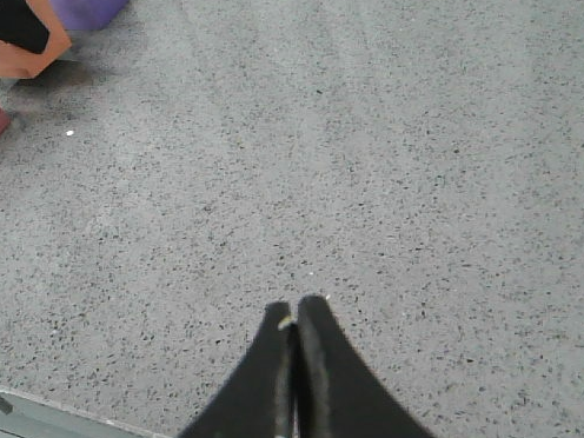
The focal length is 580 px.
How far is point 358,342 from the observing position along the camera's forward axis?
0.303 metres

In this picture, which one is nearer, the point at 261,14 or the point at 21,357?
the point at 21,357

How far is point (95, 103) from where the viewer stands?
0.507 m

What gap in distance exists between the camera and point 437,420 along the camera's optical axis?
10.61 inches

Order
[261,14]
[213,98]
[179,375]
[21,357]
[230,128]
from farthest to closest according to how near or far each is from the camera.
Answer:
[261,14], [213,98], [230,128], [21,357], [179,375]

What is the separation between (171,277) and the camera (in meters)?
0.359

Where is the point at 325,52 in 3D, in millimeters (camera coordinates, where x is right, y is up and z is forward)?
(28, 140, 482)

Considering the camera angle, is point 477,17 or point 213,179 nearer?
point 213,179

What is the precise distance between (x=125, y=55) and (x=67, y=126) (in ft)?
0.333

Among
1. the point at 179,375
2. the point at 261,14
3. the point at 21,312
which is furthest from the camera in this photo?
the point at 261,14

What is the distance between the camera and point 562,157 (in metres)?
0.352

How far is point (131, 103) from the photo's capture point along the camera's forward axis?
497 mm

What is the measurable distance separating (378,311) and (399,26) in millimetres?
275

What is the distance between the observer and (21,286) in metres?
0.383

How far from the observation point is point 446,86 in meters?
0.418

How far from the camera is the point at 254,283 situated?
34.2cm

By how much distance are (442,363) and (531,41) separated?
27.0 centimetres

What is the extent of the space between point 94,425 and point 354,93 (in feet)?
0.926

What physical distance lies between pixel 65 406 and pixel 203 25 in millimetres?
378

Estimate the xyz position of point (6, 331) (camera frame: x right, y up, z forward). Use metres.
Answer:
(-0.173, -0.068, 0.360)

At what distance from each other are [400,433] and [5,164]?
0.480 m

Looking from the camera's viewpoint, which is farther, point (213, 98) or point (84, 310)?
point (213, 98)

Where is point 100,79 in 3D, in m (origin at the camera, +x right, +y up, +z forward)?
(-0.177, 0.129, 0.532)
